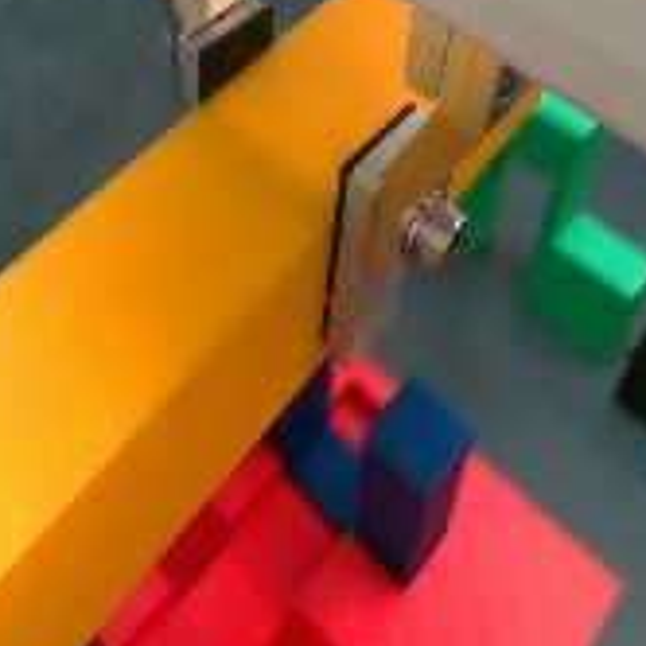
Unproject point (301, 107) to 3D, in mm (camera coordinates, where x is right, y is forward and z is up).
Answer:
(-5, 130, 34)

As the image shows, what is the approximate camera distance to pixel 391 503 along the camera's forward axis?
236mm

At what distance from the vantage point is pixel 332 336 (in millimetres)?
128

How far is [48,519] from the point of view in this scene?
0.08 meters

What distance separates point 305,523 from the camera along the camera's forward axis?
0.28 metres

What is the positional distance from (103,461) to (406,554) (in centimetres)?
17.8

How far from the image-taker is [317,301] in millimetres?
125

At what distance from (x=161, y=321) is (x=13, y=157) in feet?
1.09

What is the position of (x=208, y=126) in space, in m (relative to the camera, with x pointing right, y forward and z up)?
(-0.023, 0.124, 0.030)

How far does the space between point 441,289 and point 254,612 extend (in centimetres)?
22.7

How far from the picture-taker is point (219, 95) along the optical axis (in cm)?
12.9

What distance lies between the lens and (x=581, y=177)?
0.37m

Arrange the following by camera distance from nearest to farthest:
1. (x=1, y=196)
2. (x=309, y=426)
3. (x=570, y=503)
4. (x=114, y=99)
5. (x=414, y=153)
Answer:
1. (x=414, y=153)
2. (x=309, y=426)
3. (x=570, y=503)
4. (x=1, y=196)
5. (x=114, y=99)

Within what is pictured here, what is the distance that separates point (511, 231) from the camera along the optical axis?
17.91 inches

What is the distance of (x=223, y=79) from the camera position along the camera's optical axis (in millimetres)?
135

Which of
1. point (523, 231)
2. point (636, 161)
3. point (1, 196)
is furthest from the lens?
point (636, 161)

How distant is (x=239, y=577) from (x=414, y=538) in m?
0.08

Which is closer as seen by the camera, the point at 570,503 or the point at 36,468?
the point at 36,468

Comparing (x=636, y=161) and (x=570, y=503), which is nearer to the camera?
(x=570, y=503)

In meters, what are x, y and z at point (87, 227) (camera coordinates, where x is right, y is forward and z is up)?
(-0.043, 0.108, 0.013)

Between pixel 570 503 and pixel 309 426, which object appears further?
pixel 570 503

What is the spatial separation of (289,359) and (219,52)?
51 mm

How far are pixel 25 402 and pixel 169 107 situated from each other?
37.4 centimetres
